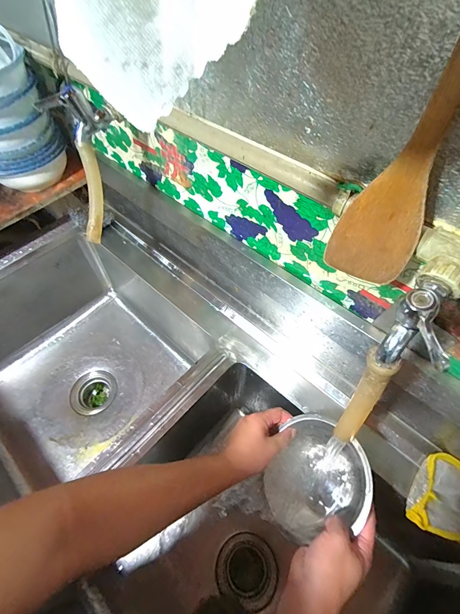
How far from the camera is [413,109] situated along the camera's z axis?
25.7 cm

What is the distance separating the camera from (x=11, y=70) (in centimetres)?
55.3

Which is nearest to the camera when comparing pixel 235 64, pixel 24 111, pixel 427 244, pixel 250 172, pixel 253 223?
pixel 427 244

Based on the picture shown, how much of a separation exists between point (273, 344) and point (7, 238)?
0.665m

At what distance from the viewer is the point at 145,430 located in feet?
1.558

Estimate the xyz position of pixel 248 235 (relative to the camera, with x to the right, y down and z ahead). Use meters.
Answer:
(0.031, -0.123, 0.522)

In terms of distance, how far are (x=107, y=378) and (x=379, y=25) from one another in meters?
0.811

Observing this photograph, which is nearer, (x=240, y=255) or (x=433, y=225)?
(x=433, y=225)

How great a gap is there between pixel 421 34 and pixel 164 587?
81.6 cm

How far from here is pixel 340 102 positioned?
29.2cm

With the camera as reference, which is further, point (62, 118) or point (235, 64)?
point (62, 118)

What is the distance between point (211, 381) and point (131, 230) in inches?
18.55

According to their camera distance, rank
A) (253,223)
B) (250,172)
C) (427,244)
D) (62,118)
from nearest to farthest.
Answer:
1. (427,244)
2. (250,172)
3. (253,223)
4. (62,118)

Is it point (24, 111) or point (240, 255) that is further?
point (24, 111)

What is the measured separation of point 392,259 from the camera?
1.010ft

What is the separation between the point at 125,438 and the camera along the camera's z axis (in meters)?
0.465

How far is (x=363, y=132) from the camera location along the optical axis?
0.966ft

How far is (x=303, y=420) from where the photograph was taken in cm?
44.9

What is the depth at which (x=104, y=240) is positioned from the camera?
0.798 meters

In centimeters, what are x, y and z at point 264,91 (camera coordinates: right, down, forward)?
(3.9, -24.0, 33.8)

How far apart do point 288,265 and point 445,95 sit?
0.304 m

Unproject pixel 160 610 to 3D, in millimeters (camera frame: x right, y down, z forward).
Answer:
(-121, 526, 528)

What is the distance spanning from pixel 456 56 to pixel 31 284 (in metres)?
0.832
